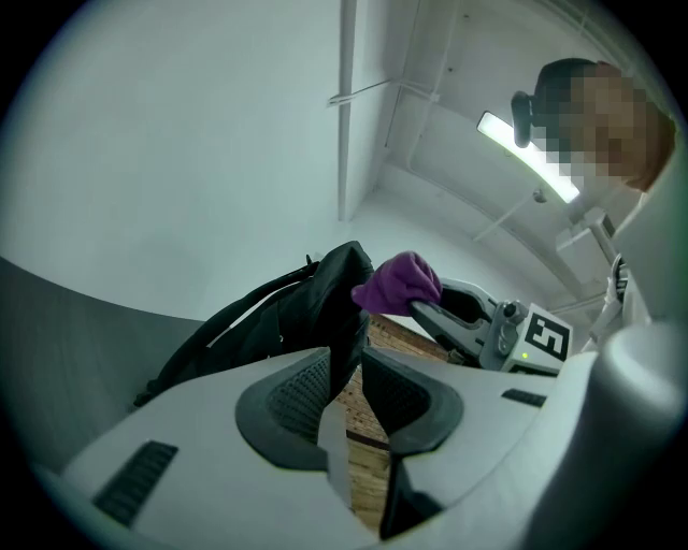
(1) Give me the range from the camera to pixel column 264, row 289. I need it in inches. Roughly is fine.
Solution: Close to 10 in.
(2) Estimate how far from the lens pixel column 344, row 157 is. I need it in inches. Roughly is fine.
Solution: I'd say 43 in.
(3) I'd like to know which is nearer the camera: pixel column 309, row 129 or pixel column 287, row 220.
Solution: Pixel column 309, row 129 is closer to the camera.
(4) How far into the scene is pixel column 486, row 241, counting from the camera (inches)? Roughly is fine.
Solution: About 78 in.
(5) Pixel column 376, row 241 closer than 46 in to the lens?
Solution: no
